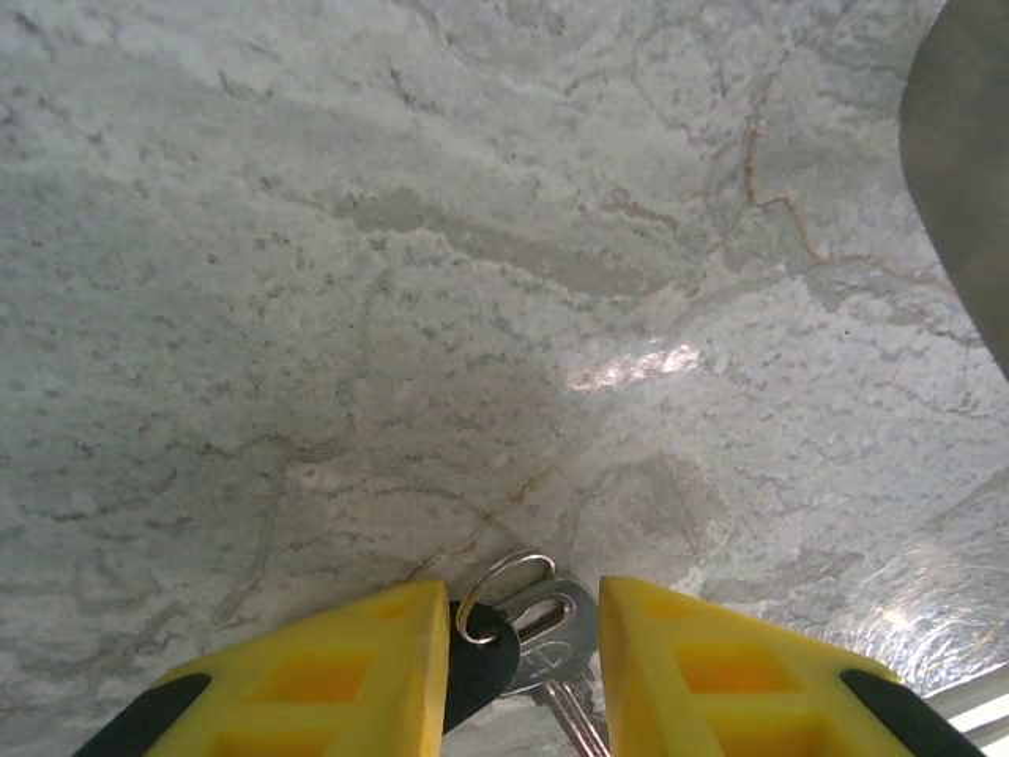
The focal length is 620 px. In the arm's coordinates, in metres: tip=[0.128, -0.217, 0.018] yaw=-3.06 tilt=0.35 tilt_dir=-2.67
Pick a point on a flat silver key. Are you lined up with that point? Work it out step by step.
Flat silver key: pixel (560, 617)
Going straight down, the gripper lands at: (505, 582)
Error right in the image: about 0.009 m
Error up in the image: about -0.010 m
Image right, in the arm's axes = (cos(yaw), sin(yaw)) = (cos(-3.06), sin(-3.06)) = (-0.997, -0.082)
Image up, in the arm's axes = (-sin(yaw), cos(yaw)) = (0.082, -0.997)
Move = error right * image right + error up * image up = 0.009 * (-0.997, -0.082) + (-0.010) * (0.082, -0.997) = (-0.010, 0.009) m
Goal = tip + move = (0.128, -0.217) + (-0.010, 0.009) = (0.118, -0.208) m
Length of the move = sqrt((-0.010)^2 + 0.009^2) = 0.013 m
Lined up (within 0.02 m)? 0.013 < 0.02, so yes
